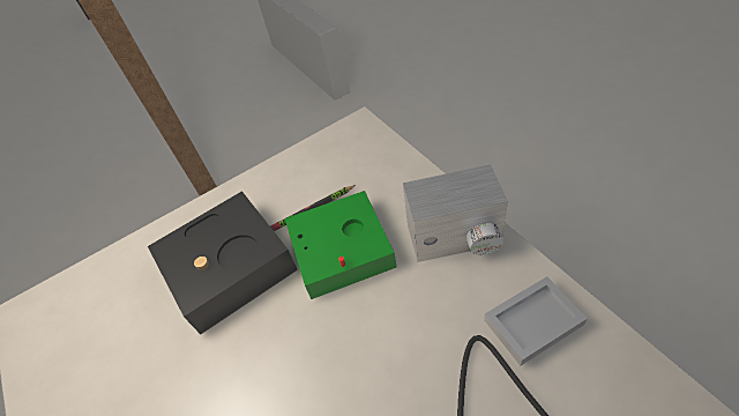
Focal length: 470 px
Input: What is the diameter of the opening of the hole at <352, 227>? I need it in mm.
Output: Around 27 millimetres
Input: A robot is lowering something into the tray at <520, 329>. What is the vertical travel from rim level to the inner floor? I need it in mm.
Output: Around 8 millimetres
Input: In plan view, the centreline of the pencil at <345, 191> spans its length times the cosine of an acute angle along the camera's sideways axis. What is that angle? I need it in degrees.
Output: Around 30°
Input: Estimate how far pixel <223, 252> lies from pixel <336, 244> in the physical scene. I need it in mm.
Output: Around 136 millimetres
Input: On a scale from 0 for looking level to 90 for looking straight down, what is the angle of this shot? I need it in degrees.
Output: Around 50°
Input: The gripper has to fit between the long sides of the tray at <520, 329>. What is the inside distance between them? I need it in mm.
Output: Around 43 millimetres
